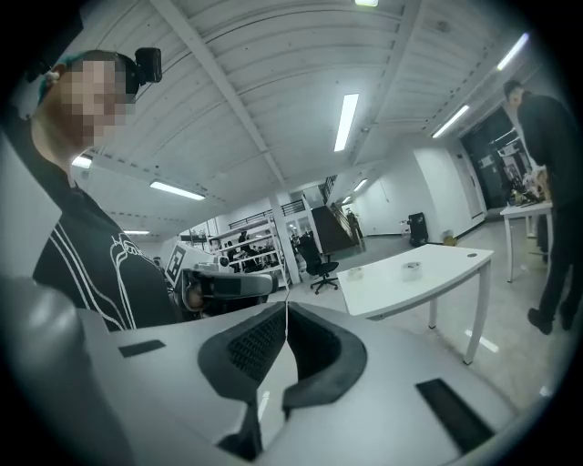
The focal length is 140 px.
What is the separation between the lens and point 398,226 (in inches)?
129.31

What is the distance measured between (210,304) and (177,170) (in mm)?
2526

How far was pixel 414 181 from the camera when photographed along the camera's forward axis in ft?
7.499

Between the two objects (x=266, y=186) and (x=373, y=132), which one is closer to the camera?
(x=373, y=132)

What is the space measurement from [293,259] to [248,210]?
2435 millimetres

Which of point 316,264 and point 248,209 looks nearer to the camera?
point 316,264

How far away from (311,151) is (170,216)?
3759 mm

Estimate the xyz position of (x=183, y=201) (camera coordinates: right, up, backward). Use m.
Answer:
(-2.385, 0.713, -2.591)

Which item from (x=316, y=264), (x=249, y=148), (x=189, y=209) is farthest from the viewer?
(x=189, y=209)

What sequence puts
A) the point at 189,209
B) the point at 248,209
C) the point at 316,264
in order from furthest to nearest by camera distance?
the point at 248,209 → the point at 189,209 → the point at 316,264

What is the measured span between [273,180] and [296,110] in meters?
1.857

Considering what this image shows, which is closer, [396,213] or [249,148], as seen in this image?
[249,148]

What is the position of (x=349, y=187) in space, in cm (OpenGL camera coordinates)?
(198.9, 155.6, -426.9)

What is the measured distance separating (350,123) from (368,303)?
192.0 centimetres

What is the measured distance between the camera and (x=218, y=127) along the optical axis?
1314mm

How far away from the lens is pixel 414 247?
2629 mm

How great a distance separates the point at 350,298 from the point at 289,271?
9.079 feet

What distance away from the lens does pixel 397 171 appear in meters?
2.704

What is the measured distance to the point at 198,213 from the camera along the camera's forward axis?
11.109 ft

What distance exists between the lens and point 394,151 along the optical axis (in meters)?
2.523

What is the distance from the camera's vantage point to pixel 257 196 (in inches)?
130.13

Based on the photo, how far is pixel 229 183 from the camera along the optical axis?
268.7cm

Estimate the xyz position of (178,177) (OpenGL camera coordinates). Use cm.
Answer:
(-187.4, 95.3, -185.2)
